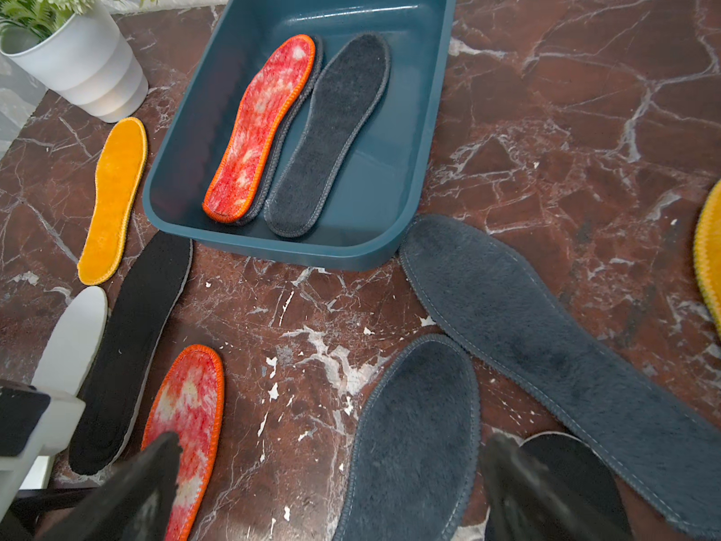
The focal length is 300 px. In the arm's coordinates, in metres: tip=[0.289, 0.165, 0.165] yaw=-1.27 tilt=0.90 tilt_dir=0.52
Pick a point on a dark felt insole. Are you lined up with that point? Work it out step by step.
Dark felt insole: at (417, 435)
Where the gripper would land if lowered straight down: (379, 427)
Offset right in the image ≈ 0.026 m
Offset up in the image ≈ -0.005 m
Image right, in the arm's axes = (cos(yaw), sin(yaw)) = (cos(-1.27), sin(-1.27)) = (0.296, -0.955)
Image up, in the arm's axes = (-sin(yaw), cos(yaw)) = (0.955, 0.296)
Move = offset right × image right + offset up × image up = 0.026 × (0.296, -0.955) + (-0.005) × (0.955, 0.296) = (0.003, -0.026) m
Target = tip + move = (0.289, 0.165) + (0.003, -0.026) = (0.292, 0.139) m
Distance to move = √(0.003² + (-0.026)²) = 0.026 m
Lined up (within 0.02 m)? 0.026 ≥ 0.02, so no
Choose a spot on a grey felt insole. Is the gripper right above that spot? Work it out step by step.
Grey felt insole: at (326, 135)
Where the gripper would land if lowered straight down: (379, 427)
Offset right in the image ≈ -0.041 m
Offset up in the image ≈ 0.260 m
Image right, in the arm's axes = (cos(yaw), sin(yaw)) = (cos(-1.27), sin(-1.27)) = (0.296, -0.955)
Image up, in the arm's axes = (-sin(yaw), cos(yaw)) = (0.955, 0.296)
Move = offset right × image right + offset up × image up = -0.041 × (0.296, -0.955) + 0.260 × (0.955, 0.296) = (0.236, 0.116) m
Target = tip + move = (0.289, 0.165) + (0.236, 0.116) = (0.525, 0.281) m
Distance to move = √(0.236² + 0.116²) = 0.263 m
Lined up (within 0.02 m)? 0.263 ≥ 0.02, so no
